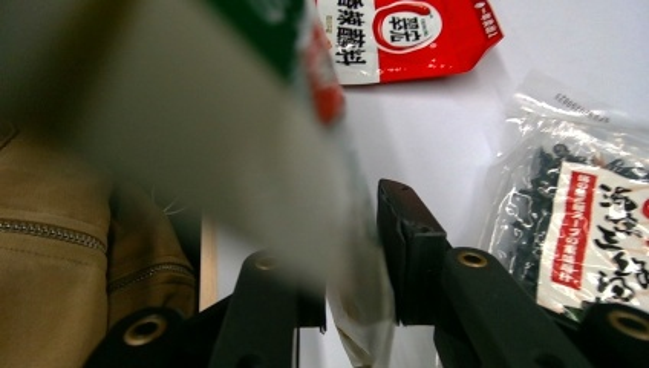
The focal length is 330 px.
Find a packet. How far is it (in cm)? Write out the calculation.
Position in the image: (410, 39)
Endpoints: (329, 42), (496, 42)
Apparent size = 496 - 329 = 167 px
Actual size ≈ 14.0 cm
Depth = focal length * actual size / apparent size = 330 * 14.0 / 167 = 27.7 cm
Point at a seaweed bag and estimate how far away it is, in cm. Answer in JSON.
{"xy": [567, 233], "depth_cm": 18.8}
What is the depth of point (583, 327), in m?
0.059
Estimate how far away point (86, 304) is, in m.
0.179
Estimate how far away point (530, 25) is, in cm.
31.7
